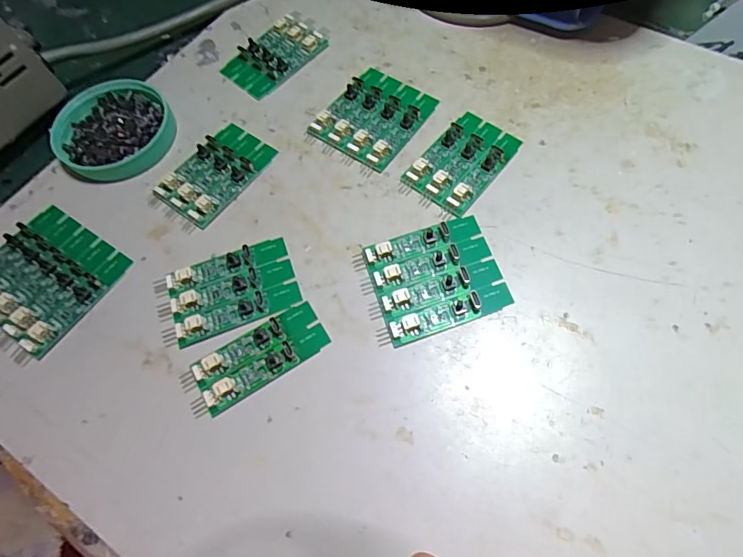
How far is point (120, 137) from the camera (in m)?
0.270
